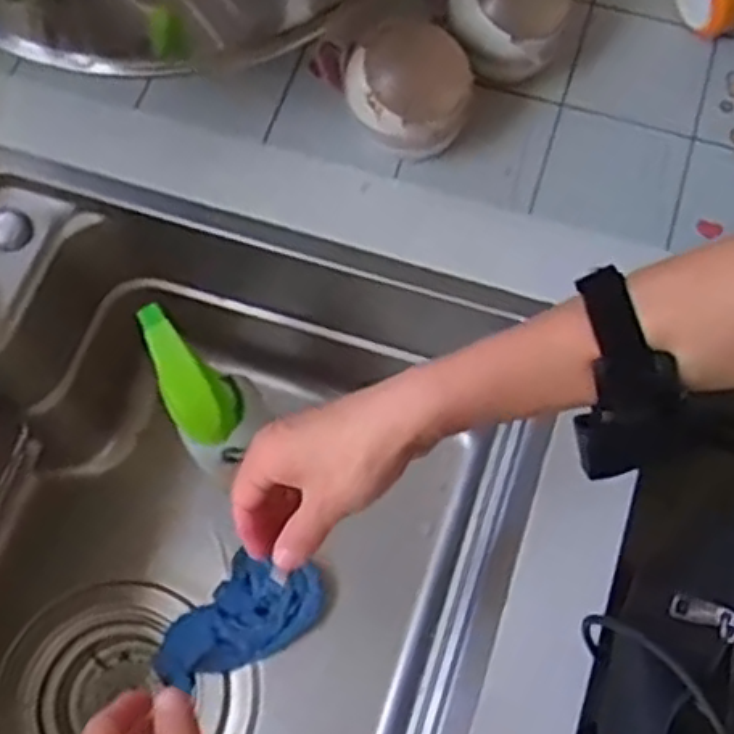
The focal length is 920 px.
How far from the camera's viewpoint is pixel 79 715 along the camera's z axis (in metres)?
0.783

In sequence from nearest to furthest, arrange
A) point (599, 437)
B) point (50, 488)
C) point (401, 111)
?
1. point (599, 437)
2. point (401, 111)
3. point (50, 488)

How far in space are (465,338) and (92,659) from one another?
1.411ft

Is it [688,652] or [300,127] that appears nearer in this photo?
[688,652]

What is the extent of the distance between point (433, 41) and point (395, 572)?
43.9 cm

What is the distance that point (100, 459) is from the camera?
836 mm

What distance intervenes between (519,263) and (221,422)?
233 millimetres

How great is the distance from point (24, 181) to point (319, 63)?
22.9 cm

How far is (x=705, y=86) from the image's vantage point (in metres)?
0.668

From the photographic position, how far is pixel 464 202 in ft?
2.123

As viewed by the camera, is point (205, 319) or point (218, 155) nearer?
point (218, 155)

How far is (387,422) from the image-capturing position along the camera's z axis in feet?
1.427

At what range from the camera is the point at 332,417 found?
0.456 meters

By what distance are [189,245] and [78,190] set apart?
0.084 meters

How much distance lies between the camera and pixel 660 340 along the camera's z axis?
0.401m

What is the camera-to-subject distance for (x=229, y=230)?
0.654 metres

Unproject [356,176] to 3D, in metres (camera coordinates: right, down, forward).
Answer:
(-0.007, -0.136, 0.658)

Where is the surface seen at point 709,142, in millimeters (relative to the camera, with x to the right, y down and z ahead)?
(252, -166, 660)

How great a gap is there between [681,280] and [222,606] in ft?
1.608

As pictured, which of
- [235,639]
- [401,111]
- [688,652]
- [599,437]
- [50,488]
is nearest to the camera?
[688,652]

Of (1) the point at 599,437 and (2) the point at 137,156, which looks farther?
(2) the point at 137,156

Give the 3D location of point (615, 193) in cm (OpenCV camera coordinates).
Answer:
(17.4, -12.1, 63.2)

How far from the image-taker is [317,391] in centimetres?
80.9
